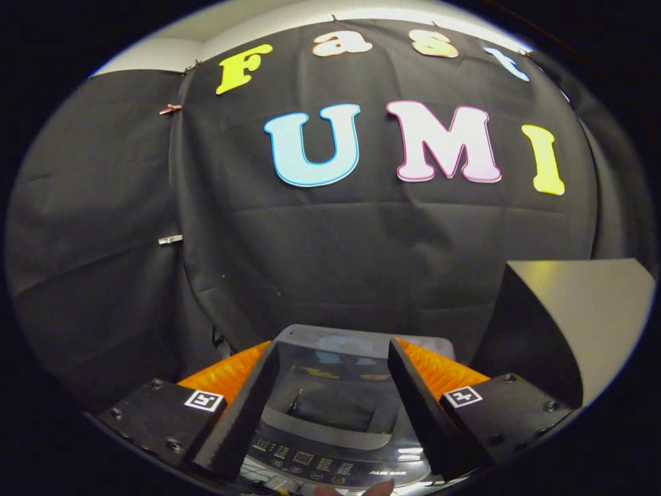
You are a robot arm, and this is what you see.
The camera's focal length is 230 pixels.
From where the picture was taken, point (372, 189) is about 22.1 inches away.
Seen from the camera, point (371, 142) lies at a depth of 20.8 inches.
In terms of distance to the camera, between point (273, 222) and point (355, 136) the larger belongs to point (273, 222).
Point (215, 198) appears at a camera distance of 27.5 inches.
The estimated depth of point (284, 148) from the camera is 22.9 inches.
Between point (273, 222) and point (284, 148), the distance is 9.9 inches.
In this image, the depth of point (410, 211) is roughly 21.8 inches.
The real-world distance between point (371, 142) and point (355, 136) is approximately 1.9 inches.
